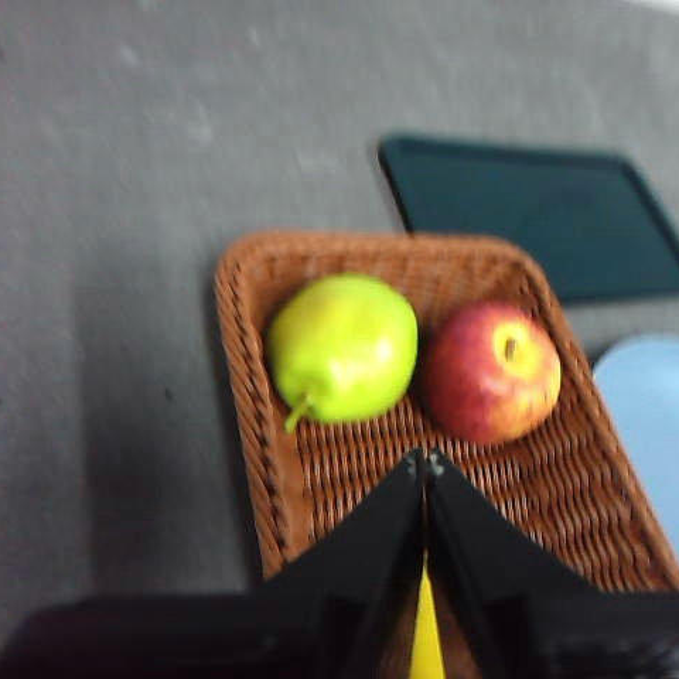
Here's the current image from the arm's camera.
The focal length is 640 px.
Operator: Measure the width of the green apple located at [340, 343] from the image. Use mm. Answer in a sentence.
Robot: Edge to edge, the green apple located at [340, 343] spans 74 millimeters.
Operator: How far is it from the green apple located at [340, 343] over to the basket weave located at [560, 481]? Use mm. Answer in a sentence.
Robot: Measured in 3D, the distance from the green apple located at [340, 343] to the basket weave located at [560, 481] is 153 millimeters.
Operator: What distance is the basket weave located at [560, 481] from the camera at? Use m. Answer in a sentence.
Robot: The basket weave located at [560, 481] appears at a camera distance of 0.36 meters.
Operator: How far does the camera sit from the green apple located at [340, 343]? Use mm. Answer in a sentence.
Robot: The green apple located at [340, 343] sits 292 millimeters from the camera.
